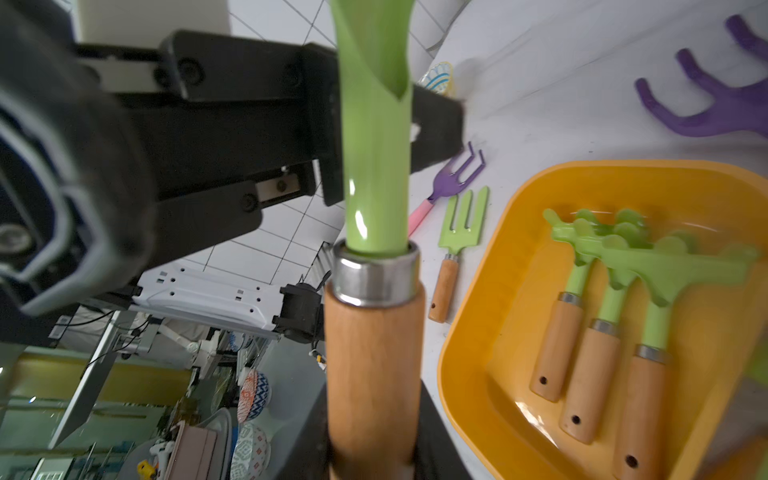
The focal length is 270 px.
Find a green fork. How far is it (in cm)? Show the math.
Pixel: (460, 237)
Edge pixels: (440, 322), (470, 190)
Size in pixels = sqrt((470 - 440)^2 + (322 - 190)^2) = 135 px
Real size ≈ 19.1 cm
Distance from the camera = focal length * real size / size in pixels = 270 * 19.1 / 135 = 38.2 cm
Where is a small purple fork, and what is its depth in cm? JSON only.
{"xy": [446, 185], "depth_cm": 46.3}
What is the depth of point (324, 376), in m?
0.574
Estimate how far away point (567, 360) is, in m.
0.232
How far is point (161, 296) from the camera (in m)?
0.398
